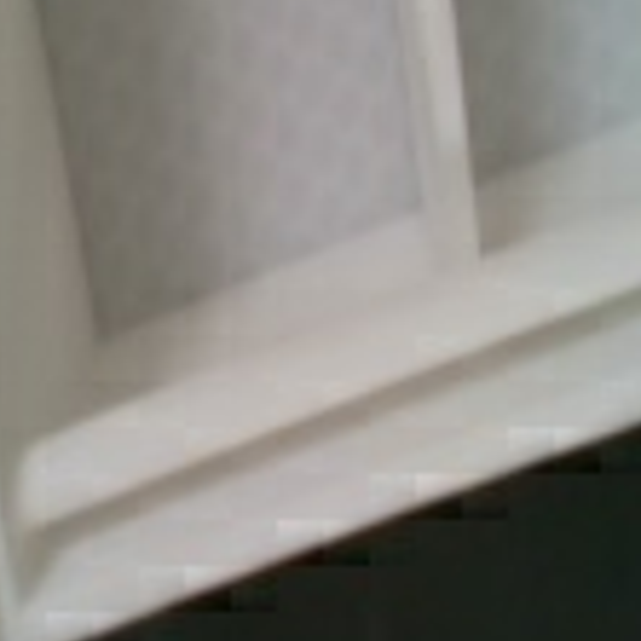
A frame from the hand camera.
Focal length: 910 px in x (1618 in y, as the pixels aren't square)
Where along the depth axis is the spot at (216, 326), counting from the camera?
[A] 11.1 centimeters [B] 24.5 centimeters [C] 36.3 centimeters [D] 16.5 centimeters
D
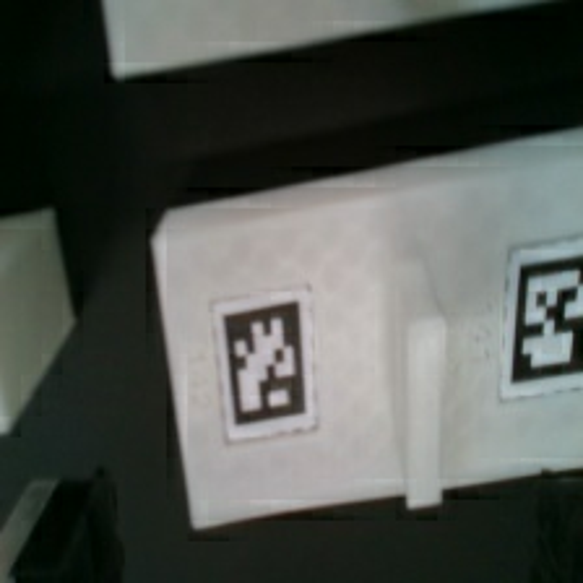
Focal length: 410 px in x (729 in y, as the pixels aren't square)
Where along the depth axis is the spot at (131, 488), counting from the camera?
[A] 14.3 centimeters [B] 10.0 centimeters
A
